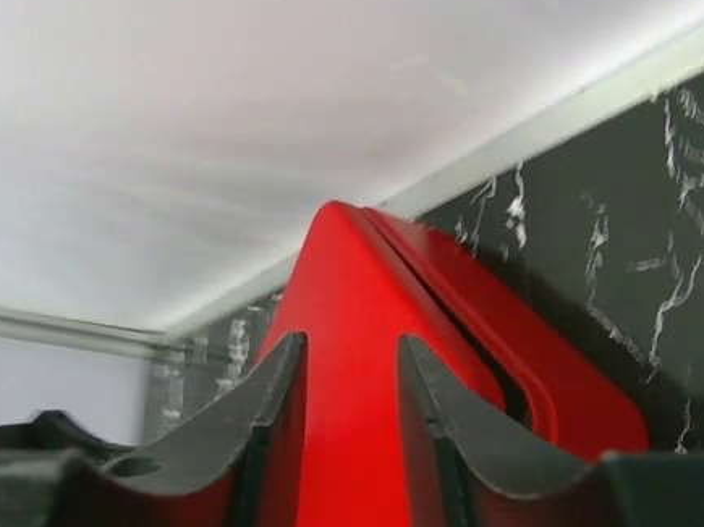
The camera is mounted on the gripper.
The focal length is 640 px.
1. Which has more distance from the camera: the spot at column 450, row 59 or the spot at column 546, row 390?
Looks like the spot at column 450, row 59.
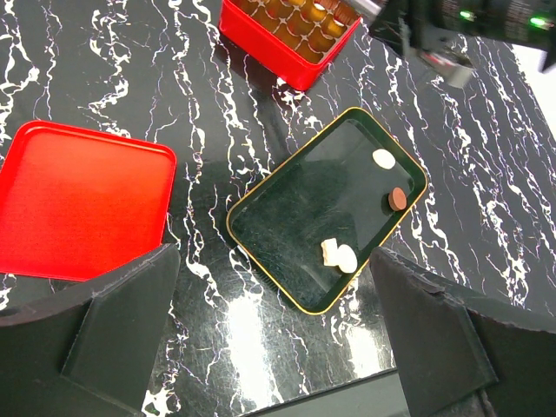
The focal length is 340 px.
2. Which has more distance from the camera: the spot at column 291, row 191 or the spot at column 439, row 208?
Looks like the spot at column 439, row 208.
